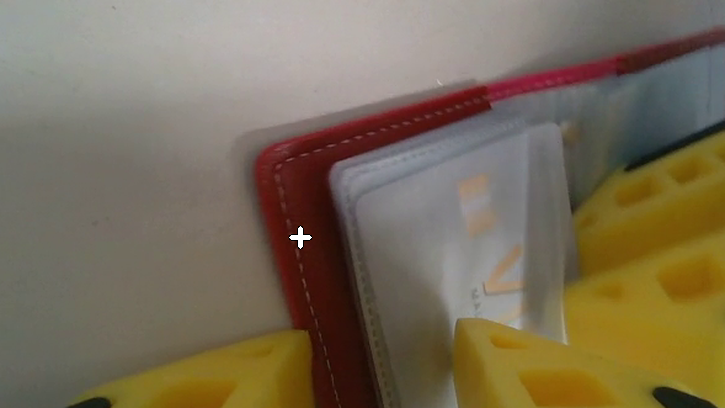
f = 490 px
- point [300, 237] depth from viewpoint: 81 millimeters
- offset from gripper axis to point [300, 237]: Left 13 millimeters; up 25 millimeters
